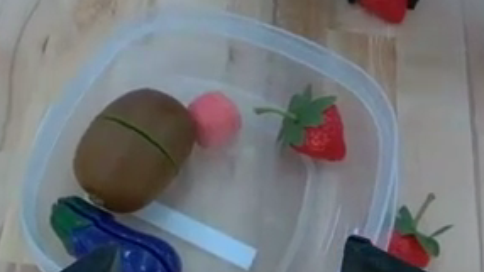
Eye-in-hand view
**Is the brown kiwi less than 0.03 m in width?**
No.

**The location of the brown kiwi seen at column 134, row 146: how do I move the purple eggplant seen at column 87, row 227 there, using the camera's left/right, up/down and forward/back? (in meters)**
0.023 right, 0.039 up and 0.006 back

